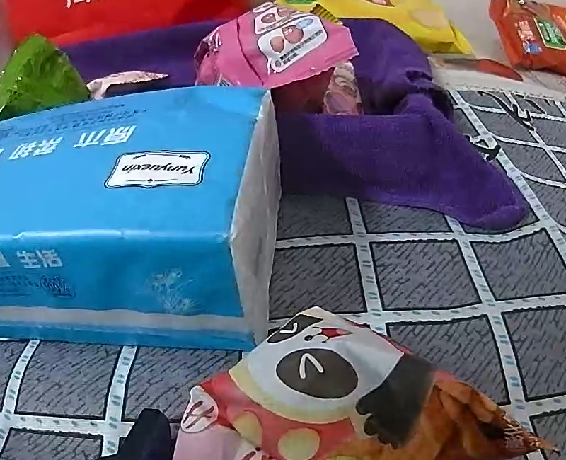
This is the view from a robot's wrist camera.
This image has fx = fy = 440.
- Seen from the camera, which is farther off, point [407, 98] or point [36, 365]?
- point [407, 98]
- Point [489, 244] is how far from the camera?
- 16.5 cm
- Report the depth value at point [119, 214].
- 10.4 cm
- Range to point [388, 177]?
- 18.2 cm
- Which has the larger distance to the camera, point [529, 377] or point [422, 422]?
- point [529, 377]
